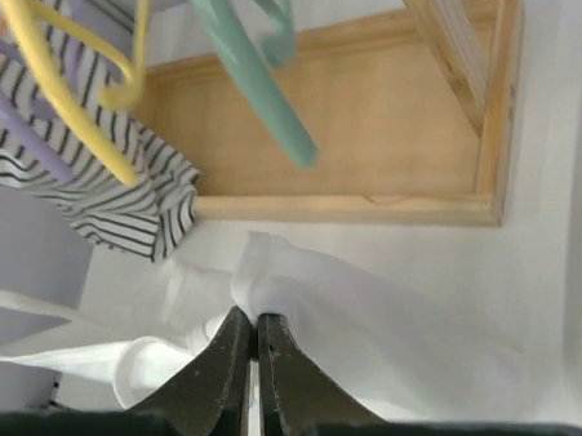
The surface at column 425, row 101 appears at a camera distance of 58 cm.
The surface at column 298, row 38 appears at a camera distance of 66 cm.
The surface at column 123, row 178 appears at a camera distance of 21 cm.
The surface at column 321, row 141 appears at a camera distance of 64 cm.
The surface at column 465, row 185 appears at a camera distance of 52 cm.
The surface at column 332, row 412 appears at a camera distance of 7 cm.
